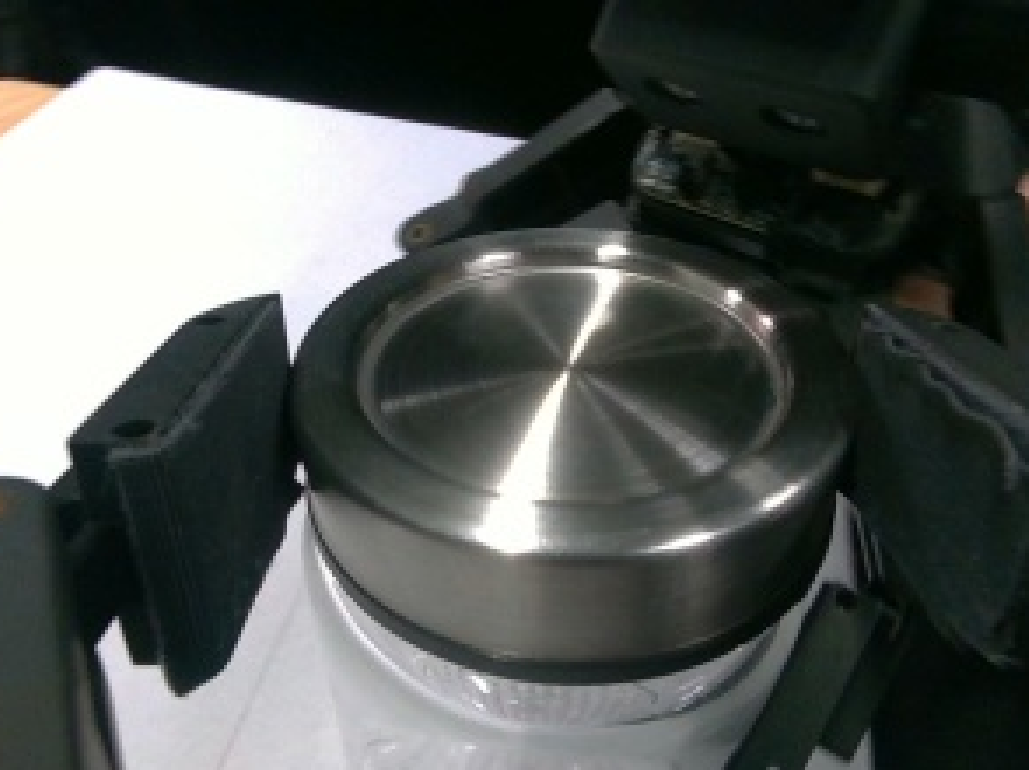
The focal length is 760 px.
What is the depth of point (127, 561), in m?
0.07
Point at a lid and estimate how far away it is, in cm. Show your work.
Location: (568, 411)
Edges: (306, 456), (841, 456)
Size in the image = 841 - 306 = 535 px
True size: about 6.2 cm
Distance = focal length * true size / size in the image = 760 * 6.2 / 535 = 8.8 cm
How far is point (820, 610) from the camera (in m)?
0.11
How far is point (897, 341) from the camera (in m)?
0.09
